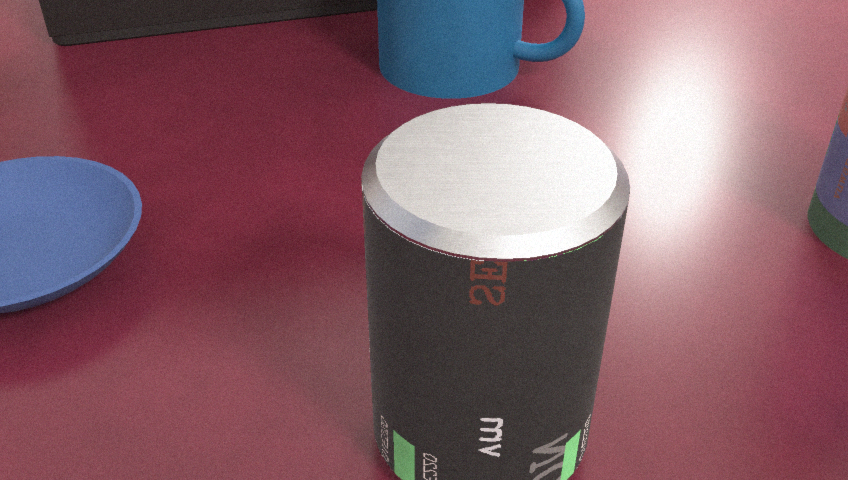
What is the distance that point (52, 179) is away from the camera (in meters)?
0.414

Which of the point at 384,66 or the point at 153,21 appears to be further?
the point at 153,21

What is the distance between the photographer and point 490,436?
26.3 cm

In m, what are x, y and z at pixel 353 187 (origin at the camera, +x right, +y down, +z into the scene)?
(-0.034, -0.025, 0.434)

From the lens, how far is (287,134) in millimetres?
472

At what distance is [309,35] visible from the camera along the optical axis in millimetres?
566

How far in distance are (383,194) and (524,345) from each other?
55 millimetres

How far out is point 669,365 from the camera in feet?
1.120

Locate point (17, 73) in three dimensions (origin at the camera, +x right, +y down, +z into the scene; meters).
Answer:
(-0.235, -0.096, 0.525)

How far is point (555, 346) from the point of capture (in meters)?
0.246

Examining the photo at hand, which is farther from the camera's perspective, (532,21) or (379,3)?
(532,21)

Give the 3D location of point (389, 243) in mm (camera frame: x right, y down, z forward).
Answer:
(-9, 1, 237)

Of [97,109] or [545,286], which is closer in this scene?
[545,286]

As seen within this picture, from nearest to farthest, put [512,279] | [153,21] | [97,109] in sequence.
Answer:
[512,279] → [97,109] → [153,21]

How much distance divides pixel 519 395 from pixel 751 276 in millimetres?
172

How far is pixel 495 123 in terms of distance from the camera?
266 mm

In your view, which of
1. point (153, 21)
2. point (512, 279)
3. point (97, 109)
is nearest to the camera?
point (512, 279)

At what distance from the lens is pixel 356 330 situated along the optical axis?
356 millimetres

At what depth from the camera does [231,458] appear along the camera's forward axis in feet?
1.005

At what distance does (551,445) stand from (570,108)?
261mm

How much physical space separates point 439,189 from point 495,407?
0.065 m

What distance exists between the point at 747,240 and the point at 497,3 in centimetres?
17.9

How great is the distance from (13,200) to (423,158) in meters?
0.244
